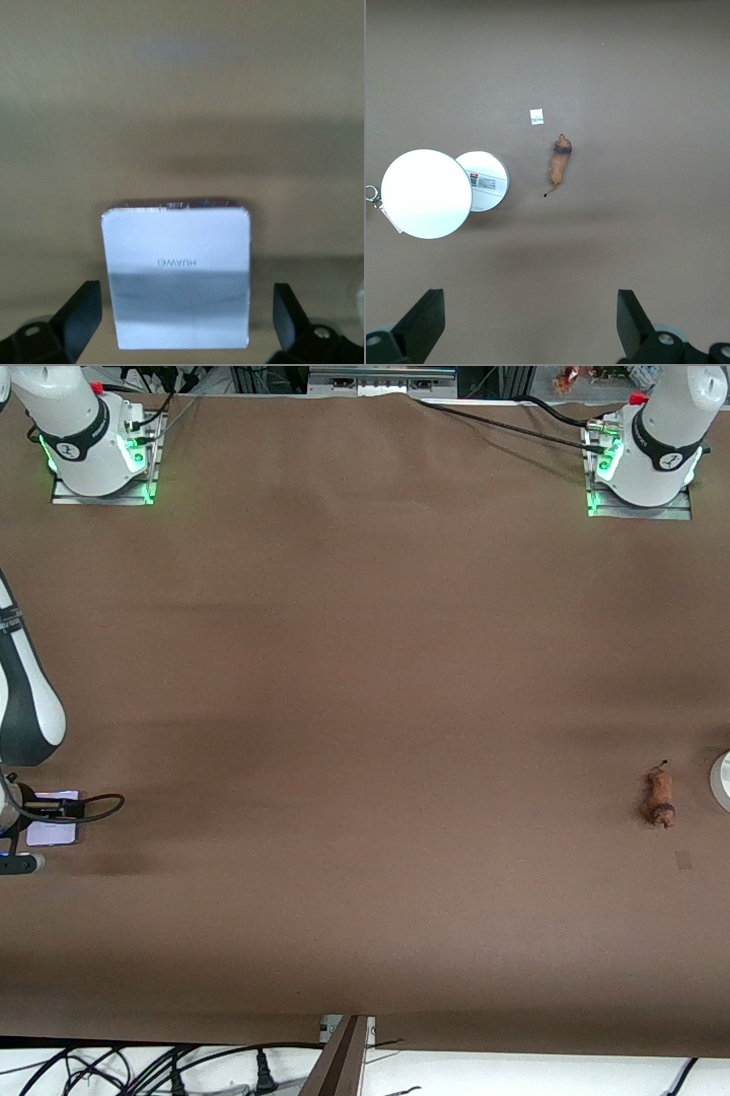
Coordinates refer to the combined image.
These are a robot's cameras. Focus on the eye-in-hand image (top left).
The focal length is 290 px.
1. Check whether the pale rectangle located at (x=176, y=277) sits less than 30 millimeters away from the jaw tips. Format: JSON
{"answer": true}
